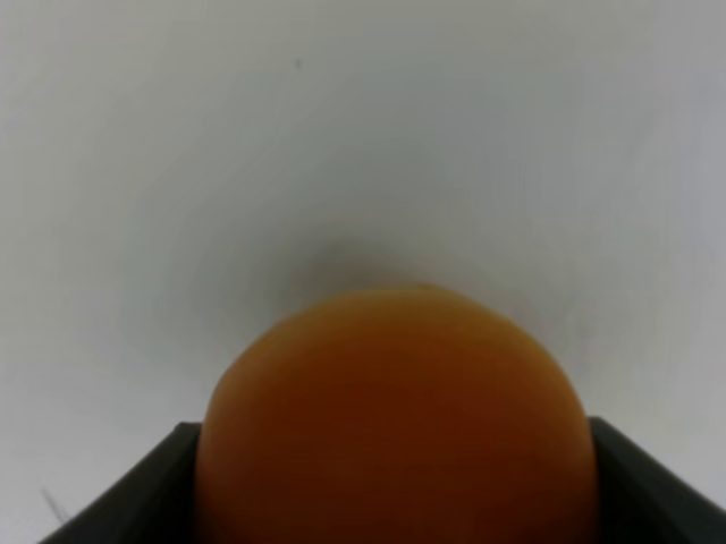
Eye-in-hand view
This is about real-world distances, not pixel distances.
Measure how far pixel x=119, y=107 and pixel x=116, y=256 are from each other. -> I'd say 0.032 meters.
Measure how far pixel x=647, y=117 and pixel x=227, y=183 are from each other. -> I'd say 0.087 meters.
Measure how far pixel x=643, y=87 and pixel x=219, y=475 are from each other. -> I'd say 0.109 meters.
